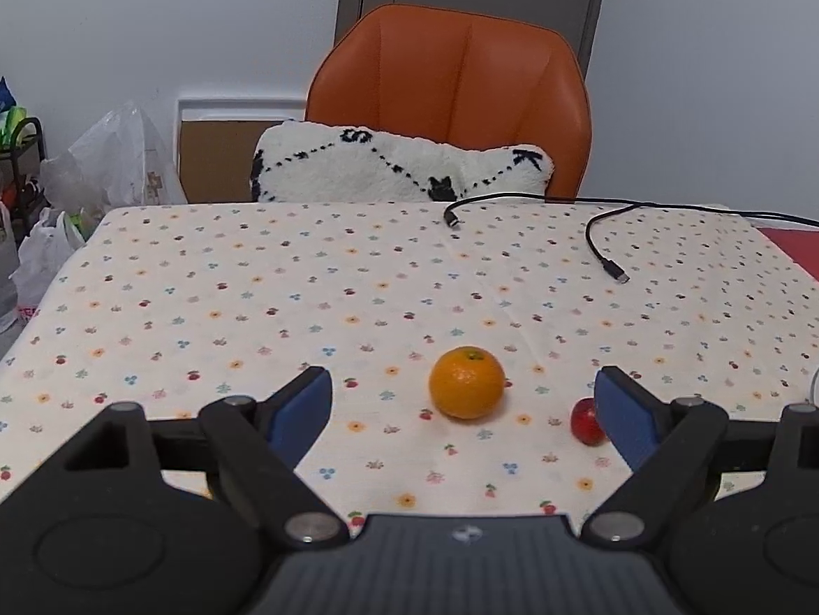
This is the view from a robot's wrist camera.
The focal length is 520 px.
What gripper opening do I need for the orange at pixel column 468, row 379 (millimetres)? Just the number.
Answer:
38
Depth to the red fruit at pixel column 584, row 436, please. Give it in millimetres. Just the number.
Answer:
259
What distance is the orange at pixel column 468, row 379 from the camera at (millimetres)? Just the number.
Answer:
254
